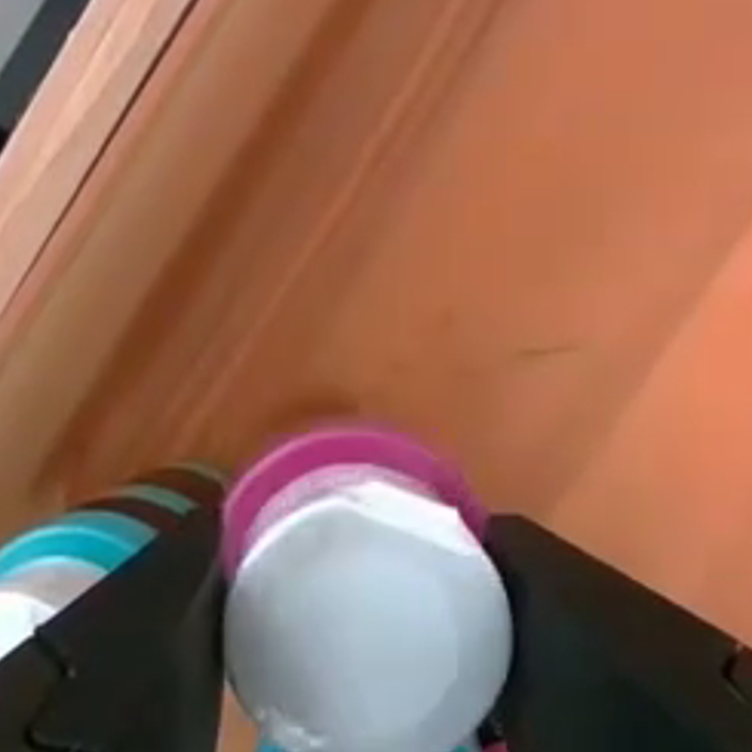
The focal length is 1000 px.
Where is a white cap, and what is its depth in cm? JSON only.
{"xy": [366, 600], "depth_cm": 9.0}
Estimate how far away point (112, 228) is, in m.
0.166
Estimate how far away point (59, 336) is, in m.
0.174
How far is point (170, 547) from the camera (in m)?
0.097
